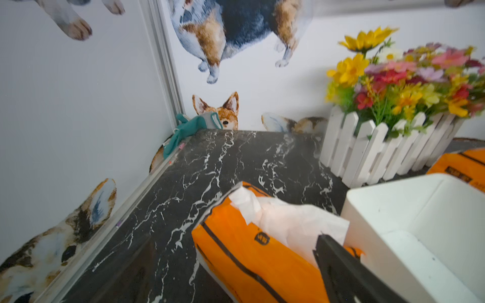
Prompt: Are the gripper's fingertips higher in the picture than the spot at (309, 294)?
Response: Yes

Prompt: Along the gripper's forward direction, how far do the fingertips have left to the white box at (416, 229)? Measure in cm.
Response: Approximately 9.5 cm

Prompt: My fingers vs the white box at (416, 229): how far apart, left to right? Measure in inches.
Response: Right by 9.6 in

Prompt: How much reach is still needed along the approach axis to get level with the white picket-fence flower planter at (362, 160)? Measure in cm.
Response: Approximately 16.8 cm

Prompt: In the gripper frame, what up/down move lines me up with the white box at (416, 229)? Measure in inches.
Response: Down by 4.3 in

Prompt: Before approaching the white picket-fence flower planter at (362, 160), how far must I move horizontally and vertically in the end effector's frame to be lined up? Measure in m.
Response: Right by 0.199 m, down by 0.049 m

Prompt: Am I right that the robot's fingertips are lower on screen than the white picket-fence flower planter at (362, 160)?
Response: Yes

